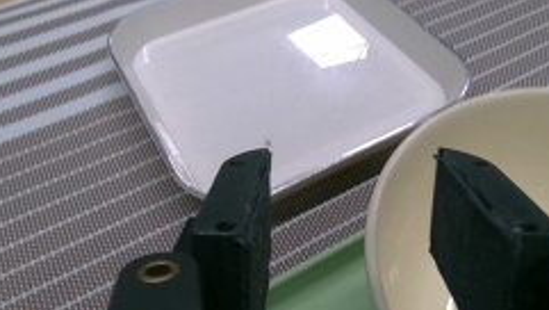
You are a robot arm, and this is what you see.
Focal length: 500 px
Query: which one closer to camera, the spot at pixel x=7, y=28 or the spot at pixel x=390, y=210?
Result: spot at pixel x=390, y=210
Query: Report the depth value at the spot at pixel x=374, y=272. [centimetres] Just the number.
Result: 11
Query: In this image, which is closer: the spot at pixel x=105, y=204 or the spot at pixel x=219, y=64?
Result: spot at pixel x=105, y=204
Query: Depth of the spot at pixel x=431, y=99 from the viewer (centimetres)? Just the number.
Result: 25
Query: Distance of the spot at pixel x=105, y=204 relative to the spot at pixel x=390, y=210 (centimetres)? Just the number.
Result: 13
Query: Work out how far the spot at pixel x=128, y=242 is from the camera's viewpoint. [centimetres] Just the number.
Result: 21
